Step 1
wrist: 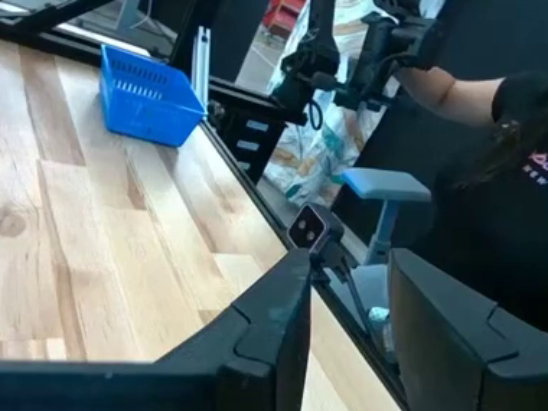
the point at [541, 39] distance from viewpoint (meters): 1.73
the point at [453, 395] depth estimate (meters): 0.07
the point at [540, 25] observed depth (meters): 1.73
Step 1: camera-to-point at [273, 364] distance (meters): 0.06
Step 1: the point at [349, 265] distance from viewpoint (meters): 0.46
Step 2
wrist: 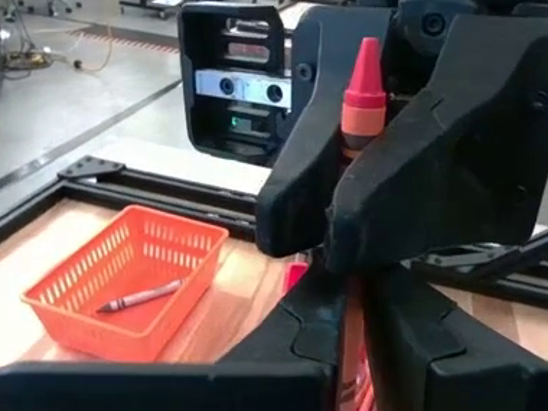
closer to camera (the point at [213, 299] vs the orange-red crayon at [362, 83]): orange-red crayon at [362, 83]
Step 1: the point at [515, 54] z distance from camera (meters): 1.79
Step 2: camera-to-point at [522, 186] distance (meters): 0.11
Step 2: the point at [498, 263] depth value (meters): 0.47
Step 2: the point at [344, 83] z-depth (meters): 0.12
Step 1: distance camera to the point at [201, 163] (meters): 0.59
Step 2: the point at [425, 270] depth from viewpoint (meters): 0.50
